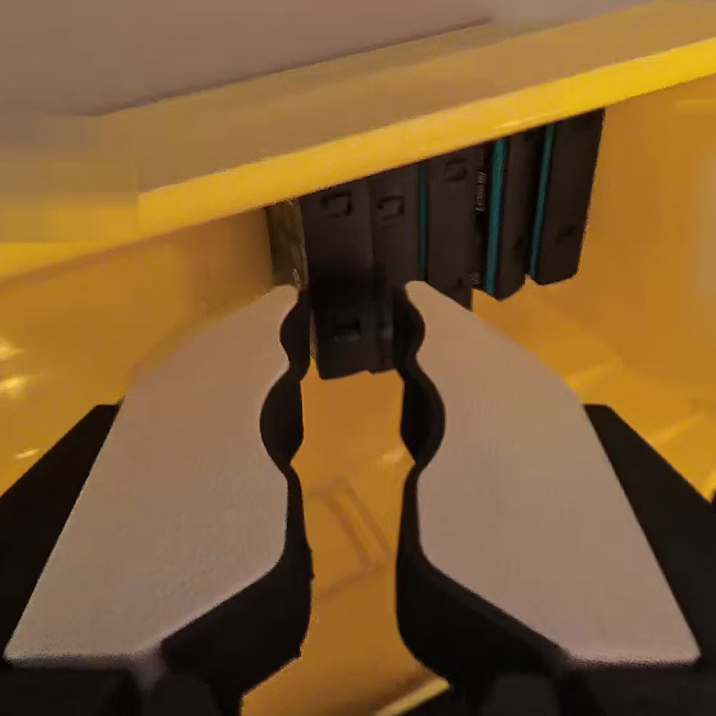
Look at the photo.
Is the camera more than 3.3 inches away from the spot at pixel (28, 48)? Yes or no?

Yes.

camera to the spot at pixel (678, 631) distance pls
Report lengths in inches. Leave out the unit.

2.6

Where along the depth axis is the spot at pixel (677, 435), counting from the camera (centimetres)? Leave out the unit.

16.2

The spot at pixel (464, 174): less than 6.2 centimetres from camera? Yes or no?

No.

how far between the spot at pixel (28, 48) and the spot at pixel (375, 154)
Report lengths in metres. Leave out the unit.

0.107

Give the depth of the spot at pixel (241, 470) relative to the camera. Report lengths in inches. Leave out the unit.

3.3

